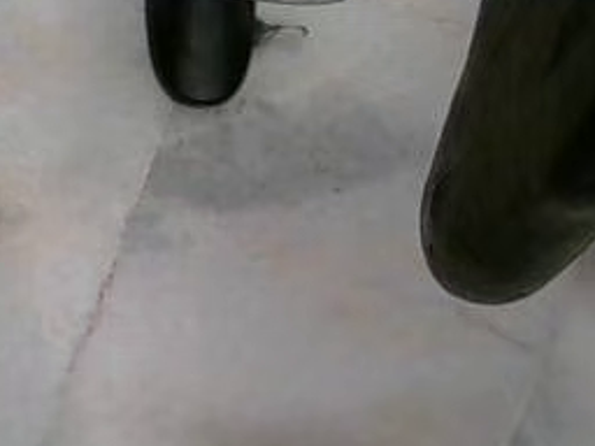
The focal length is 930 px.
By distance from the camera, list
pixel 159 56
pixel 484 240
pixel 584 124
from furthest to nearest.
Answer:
pixel 159 56
pixel 484 240
pixel 584 124

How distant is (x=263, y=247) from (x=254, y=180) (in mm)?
46

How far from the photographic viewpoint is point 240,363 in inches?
25.75

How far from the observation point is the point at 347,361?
2.177 feet

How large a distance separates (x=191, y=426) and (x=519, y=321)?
0.249m

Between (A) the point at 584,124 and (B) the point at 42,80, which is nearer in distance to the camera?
(A) the point at 584,124

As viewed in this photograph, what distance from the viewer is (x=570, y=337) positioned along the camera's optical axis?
703mm

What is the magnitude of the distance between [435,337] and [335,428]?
0.097 m

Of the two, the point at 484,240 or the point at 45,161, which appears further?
the point at 45,161

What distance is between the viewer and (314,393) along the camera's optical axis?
25.93 inches

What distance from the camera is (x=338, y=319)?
0.667 m

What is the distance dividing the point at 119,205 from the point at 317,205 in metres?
0.137

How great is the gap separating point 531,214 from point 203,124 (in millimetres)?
559

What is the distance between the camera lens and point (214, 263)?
2.113ft

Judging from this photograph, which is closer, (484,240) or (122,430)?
(484,240)

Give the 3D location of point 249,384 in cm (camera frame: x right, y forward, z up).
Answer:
(-3.4, 65.4, -11.5)

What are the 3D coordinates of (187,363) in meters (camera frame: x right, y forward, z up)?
(-0.078, 0.647, -0.099)

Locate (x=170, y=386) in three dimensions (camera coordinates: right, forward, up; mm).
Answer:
(-89, 645, -115)

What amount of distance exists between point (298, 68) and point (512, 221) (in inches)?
22.54

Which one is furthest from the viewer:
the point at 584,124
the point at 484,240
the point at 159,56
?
the point at 159,56

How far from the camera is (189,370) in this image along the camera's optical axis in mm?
647

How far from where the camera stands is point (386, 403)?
0.669m

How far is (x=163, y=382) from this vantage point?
25.35 inches
